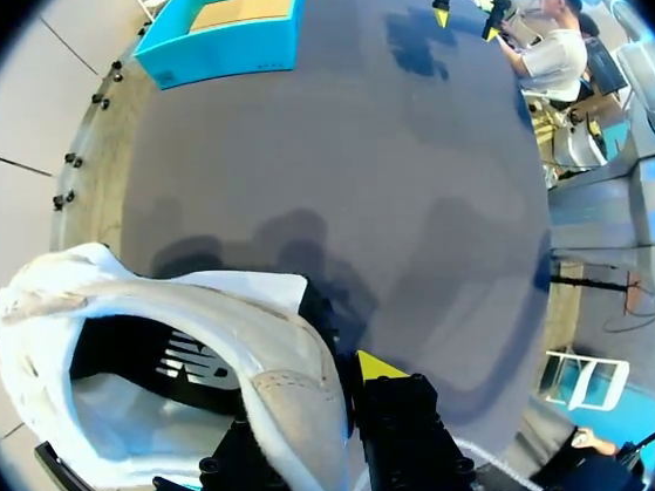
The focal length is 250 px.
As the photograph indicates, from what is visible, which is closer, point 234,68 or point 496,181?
point 234,68

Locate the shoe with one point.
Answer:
[163,346]

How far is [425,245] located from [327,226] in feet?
0.574

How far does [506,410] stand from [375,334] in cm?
48.5

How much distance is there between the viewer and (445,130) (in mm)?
425

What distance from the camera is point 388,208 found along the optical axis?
0.407 meters

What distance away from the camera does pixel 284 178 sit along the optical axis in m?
0.395

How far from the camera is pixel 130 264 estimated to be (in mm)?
363

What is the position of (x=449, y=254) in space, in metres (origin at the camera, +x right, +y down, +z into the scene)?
(0.222, 0.015, 0.414)

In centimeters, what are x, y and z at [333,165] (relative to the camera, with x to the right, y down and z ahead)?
(0.9, -13.4, 40.2)

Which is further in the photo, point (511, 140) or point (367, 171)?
point (511, 140)

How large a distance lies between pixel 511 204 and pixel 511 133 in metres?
0.199

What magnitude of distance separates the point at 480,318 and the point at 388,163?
0.354 metres

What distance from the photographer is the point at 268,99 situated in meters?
0.398

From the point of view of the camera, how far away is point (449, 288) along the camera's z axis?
0.411 m

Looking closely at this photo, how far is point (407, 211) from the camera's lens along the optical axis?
41.0cm

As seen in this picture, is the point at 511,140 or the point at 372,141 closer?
the point at 372,141

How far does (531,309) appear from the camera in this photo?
0.429m
